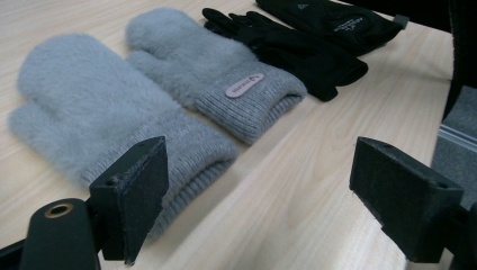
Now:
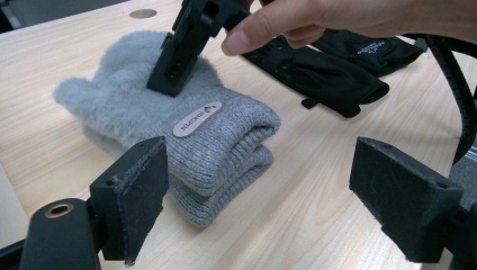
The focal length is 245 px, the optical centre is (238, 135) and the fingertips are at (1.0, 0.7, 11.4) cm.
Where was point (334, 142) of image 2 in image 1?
[310, 129]
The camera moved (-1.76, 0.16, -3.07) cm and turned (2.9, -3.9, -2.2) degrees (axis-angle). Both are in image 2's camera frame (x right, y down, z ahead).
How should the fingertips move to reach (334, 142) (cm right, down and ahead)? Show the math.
Same point in image 1: (310, 129)
Lens distortion: small
Without the rotation = (310, 129) rotated by (-2.9, 3.9, 2.2) degrees = (328, 145)
Parallax in x = 328 - 334 = -6 px, too small to triangulate
Depth by eye: about 24.0 cm
Right of the camera = (x - centre x) * depth / focal length = (334 - 238) * 24.0 / 245 = 9.4 cm
Down from the camera = (y - centre y) * depth / focal length = (142 - 135) * 24.0 / 245 = 0.7 cm
Offset = (right, down, depth) - fingertips = (9.4, 0.7, 24.0) - (1.0, 0.7, 11.4) = (8.4, 0.0, 12.6) cm
Between the fingers? no
